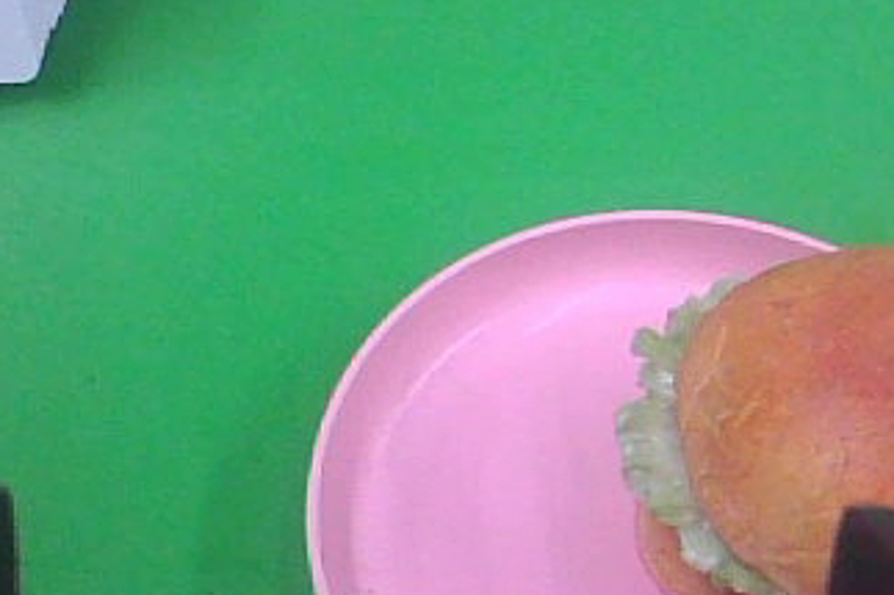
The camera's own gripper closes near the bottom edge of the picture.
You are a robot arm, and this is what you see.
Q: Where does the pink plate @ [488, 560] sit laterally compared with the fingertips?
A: right: 20 millimetres
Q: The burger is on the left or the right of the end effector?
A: right
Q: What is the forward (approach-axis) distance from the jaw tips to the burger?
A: around 171 millimetres
